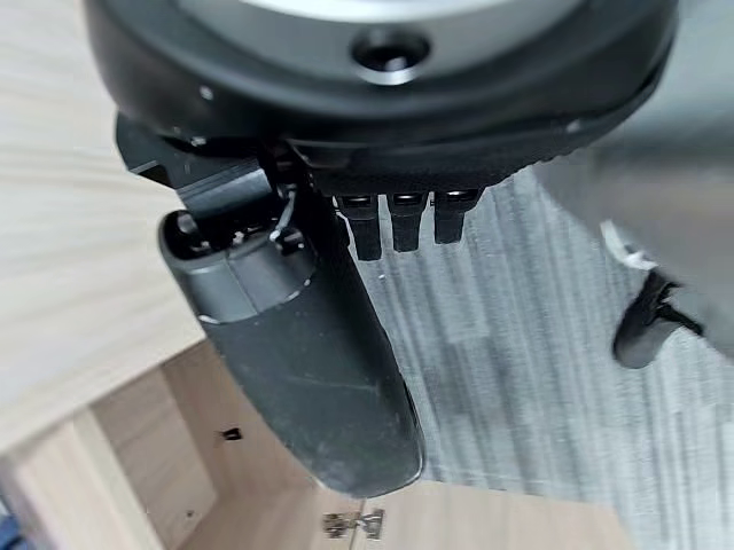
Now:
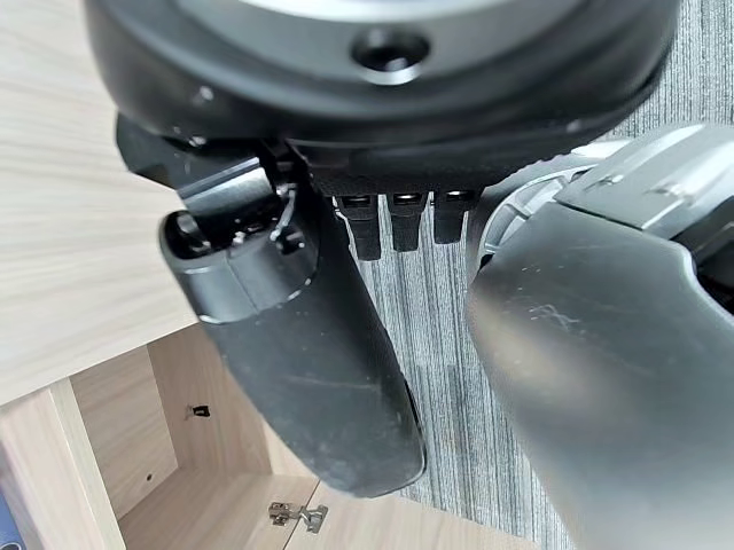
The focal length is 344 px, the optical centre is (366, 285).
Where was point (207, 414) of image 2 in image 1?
[238, 436]
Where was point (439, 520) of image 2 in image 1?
[503, 501]
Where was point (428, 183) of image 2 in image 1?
on the gripper
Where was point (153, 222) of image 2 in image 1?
[151, 226]
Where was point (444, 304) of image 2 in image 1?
[466, 273]
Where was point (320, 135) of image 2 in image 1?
on the gripper
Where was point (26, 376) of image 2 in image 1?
[39, 407]
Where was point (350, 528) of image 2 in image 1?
[412, 527]
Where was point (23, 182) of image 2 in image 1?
[1, 190]
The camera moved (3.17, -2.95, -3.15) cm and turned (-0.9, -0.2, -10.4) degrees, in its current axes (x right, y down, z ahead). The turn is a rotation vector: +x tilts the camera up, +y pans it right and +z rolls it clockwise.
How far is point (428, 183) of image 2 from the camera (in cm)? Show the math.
Same point in image 1: it moves with the camera, so can't triangulate
Depth by eye ≈ 7.2 cm
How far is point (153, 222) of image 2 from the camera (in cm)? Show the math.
Same point in image 1: (151, 226)
Lens distortion: small
Corrected for the turn = (151, 226) rotated by (0.9, 0.2, 10.4) degrees = (167, 183)
Shift in y = 183 − 222 = -39 px
Pixels from centre = 183 − 285 = -102 px
Depth = (focal length × move down − pixels from centre × move ahead) / shift = (344 × (-2.95) − (-102) × (-3.15)) / (-39) = (-1014.8 − 321.3) / (-39) = -1336.1 / (-39) = 34.3 cm
